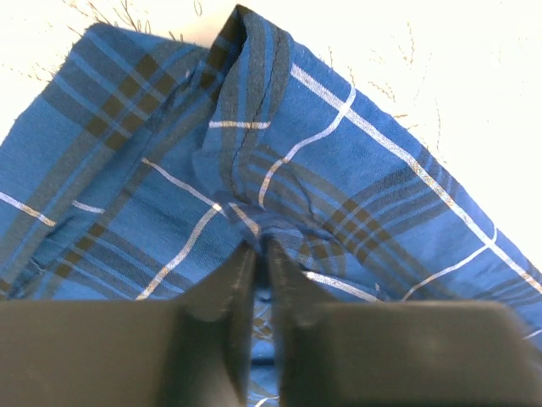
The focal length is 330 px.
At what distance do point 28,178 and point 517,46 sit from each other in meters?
0.222

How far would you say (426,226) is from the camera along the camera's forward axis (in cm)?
17.7

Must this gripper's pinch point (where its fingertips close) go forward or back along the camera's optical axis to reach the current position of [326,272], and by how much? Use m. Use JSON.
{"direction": "forward", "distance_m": 0.032}

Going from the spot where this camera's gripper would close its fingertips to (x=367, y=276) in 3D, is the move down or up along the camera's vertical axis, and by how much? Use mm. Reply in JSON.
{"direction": "down", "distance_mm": 23}

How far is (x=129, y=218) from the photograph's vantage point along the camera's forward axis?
15.7 cm

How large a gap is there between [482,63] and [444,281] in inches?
4.88

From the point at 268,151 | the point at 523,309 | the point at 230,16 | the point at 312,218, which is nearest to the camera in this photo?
the point at 230,16

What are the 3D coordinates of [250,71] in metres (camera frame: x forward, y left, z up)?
(0.124, 0.005, 0.051)

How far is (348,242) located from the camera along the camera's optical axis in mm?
184

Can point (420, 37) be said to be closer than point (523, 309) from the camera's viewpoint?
Yes

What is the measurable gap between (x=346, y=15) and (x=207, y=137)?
0.079m

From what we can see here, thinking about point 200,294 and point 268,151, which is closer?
point 200,294

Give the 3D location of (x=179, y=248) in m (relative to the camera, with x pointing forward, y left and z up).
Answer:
(0.168, 0.043, -0.021)

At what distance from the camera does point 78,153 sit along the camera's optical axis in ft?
0.421

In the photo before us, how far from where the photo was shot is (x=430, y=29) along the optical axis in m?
0.146

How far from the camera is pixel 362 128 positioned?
0.460ft

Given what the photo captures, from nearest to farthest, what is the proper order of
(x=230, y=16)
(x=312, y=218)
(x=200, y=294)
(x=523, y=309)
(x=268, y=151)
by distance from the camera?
(x=200, y=294) < (x=230, y=16) < (x=268, y=151) < (x=312, y=218) < (x=523, y=309)

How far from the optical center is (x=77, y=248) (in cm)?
16.1

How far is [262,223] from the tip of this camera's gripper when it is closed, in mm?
19

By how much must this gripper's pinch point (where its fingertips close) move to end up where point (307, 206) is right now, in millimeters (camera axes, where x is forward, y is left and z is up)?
(19, -23, 18)

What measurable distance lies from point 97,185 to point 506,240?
0.724 feet

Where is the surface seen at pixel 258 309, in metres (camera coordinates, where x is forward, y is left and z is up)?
(0.192, 0.003, -0.059)

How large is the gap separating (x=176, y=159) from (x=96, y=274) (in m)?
0.076

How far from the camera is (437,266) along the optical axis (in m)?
0.196

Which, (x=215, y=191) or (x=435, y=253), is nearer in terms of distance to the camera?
(x=215, y=191)

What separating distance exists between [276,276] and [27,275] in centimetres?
13.6

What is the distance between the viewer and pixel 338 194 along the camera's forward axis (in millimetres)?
167
